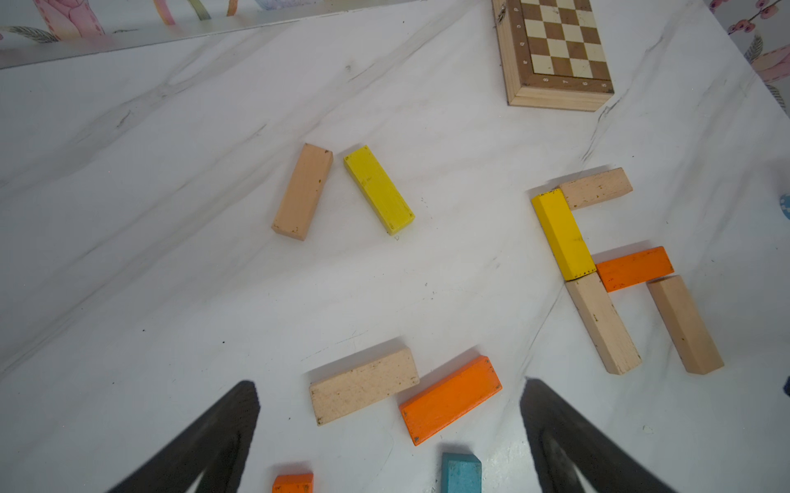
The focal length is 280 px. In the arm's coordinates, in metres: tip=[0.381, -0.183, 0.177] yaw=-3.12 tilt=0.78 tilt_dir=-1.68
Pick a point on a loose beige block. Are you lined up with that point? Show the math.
Loose beige block: at (363, 387)
Going straight down, the gripper lands at: (368, 357)
Error right in the picture ≈ -0.004 m
Error up in the picture ≈ -0.020 m
Picture right, in the arm's axes = (cos(yaw), sin(yaw)) = (cos(-3.12), sin(-3.12)) = (-1.000, -0.022)
Picture up, in the arm's axes = (-sin(yaw), cos(yaw)) = (0.022, -1.000)
Move = error right × picture right + error up × picture up = -0.004 × (-1.000, -0.022) + (-0.020) × (0.022, -1.000) = (0.004, 0.020) m
New position = tip + move = (0.381, -0.183) + (0.004, 0.020) = (0.385, -0.163) m
Distance to move = √(0.004² + 0.020²) = 0.02040 m
Lined up (within 0.02 m)? 0.02040 ≥ 0.02, so no
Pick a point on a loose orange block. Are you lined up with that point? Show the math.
Loose orange block: at (451, 399)
Going straight down, the gripper lands at: (368, 357)
Error right in the picture ≈ 0.070 m
Error up in the picture ≈ -0.031 m
Picture right, in the arm's axes = (cos(yaw), sin(yaw)) = (cos(-3.12), sin(-3.12)) = (-1.000, -0.022)
Picture up, in the arm's axes = (-sin(yaw), cos(yaw)) = (0.022, -1.000)
Move = error right × picture right + error up × picture up = 0.070 × (-1.000, -0.022) + (-0.031) × (0.022, -1.000) = (-0.071, 0.029) m
New position = tip + move = (0.381, -0.183) + (-0.071, 0.029) = (0.310, -0.154) m
Distance to move = √((-0.071)² + 0.029²) = 0.077 m
Lined up (within 0.02 m)? 0.077 ≥ 0.02, so no
